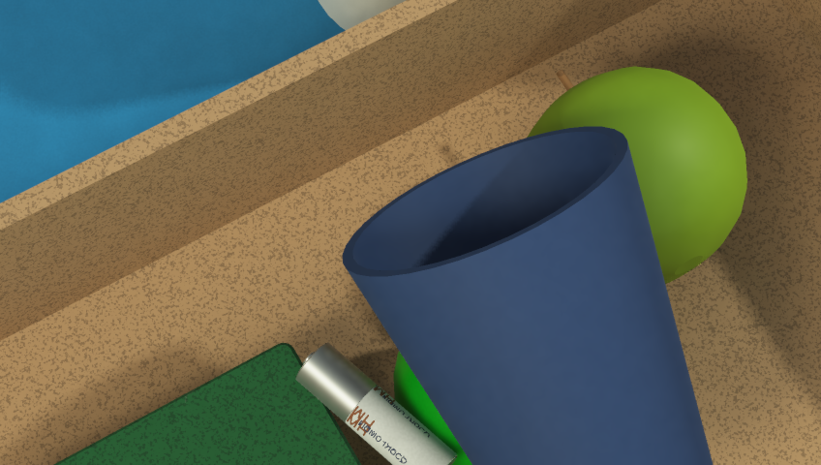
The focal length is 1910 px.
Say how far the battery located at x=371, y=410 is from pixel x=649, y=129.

4.5 inches

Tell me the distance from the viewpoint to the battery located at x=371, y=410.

21.3 inches

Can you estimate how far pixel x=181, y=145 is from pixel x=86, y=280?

2.7 inches

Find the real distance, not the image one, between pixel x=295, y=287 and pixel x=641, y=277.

6.4 inches

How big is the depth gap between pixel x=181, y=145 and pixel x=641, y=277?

3.0 inches

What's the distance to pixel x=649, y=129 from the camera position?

21.8 inches

